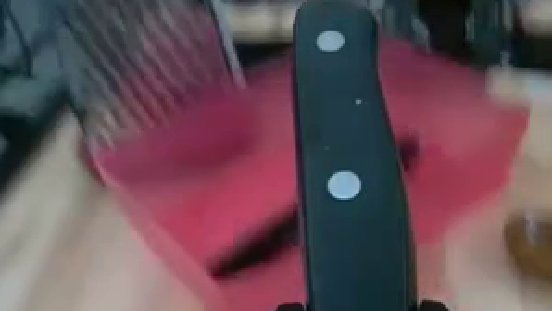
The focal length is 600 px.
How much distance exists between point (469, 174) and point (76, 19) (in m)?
0.299

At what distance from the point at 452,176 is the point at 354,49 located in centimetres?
29.1

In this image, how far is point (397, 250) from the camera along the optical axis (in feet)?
0.321

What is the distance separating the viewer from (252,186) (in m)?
0.483

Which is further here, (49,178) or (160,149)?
(49,178)

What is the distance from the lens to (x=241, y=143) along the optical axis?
0.511m

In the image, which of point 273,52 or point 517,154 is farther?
point 273,52

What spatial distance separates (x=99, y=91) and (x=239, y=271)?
190 mm

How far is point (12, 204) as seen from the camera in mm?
505

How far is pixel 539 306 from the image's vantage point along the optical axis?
0.343 m

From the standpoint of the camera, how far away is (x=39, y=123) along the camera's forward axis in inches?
22.83

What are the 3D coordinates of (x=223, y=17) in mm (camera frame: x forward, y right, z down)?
(491, -40, -106)

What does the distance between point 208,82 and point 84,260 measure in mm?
169

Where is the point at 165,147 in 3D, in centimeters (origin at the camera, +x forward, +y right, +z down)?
(46.8, -8.3, -0.5)

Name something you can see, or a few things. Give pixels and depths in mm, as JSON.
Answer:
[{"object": "black-handled knife", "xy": [338, 186], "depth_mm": 106}]

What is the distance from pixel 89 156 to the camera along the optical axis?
1.724ft

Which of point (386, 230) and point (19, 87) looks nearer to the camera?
point (386, 230)

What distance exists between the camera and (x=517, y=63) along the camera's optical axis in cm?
55.1
